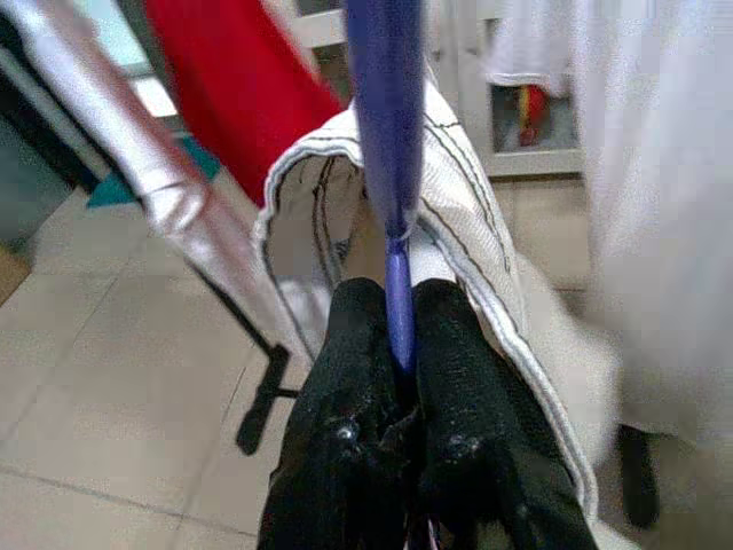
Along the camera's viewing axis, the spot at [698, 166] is 34.0 centimetres out.
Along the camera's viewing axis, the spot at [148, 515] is 84.1 centimetres out.
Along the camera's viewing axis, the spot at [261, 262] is 13.0 centimetres out.
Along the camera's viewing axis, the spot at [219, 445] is 88.8 centimetres out.
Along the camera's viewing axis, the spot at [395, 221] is 7.3 centimetres out.
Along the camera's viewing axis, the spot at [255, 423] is 88.9 centimetres out.
